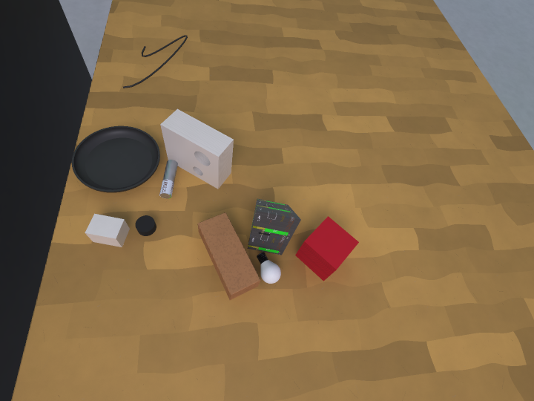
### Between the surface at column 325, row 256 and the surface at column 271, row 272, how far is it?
~0.078 metres.

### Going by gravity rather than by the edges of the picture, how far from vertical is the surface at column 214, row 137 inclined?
~90°.

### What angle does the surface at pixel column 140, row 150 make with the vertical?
~90°.

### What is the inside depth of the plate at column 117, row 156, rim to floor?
~0.014 metres.

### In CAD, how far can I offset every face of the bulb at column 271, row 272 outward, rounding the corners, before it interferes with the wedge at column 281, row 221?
~0.007 metres.

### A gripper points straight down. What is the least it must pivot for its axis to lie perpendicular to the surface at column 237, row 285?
~1°.

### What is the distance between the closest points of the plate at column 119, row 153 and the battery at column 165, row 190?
~0.011 metres.

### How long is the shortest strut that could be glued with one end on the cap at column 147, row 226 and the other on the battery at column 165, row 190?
~0.040 metres.

